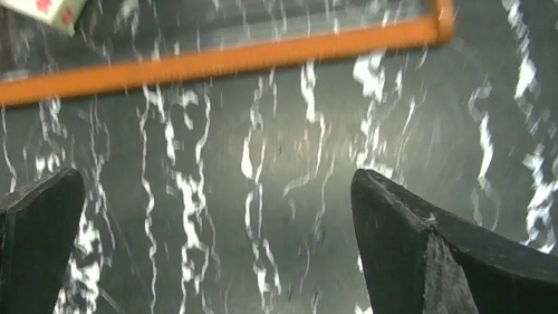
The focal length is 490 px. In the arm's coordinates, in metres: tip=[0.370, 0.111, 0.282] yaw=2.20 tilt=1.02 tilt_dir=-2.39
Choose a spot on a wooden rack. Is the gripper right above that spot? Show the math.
Wooden rack: at (178, 66)
Going straight down, the gripper lands at: (285, 184)
Error right in the image ≈ -0.089 m
Error up in the image ≈ 0.101 m
Image right, in the arm's axes = (cos(yaw), sin(yaw)) = (cos(2.20), sin(2.20)) = (-0.589, 0.808)
Image up, in the arm's axes = (-sin(yaw), cos(yaw)) = (-0.808, -0.589)
Move = error right * image right + error up * image up = -0.089 * (-0.589, 0.808) + 0.101 * (-0.808, -0.589) = (-0.029, -0.131) m
Goal = tip + move = (0.370, 0.111) + (-0.029, -0.131) = (0.341, -0.020) m
Distance to move = sqrt((-0.029)^2 + (-0.131)^2) = 0.134 m
Lined up (within 0.02 m)? 0.134 >= 0.02, so no
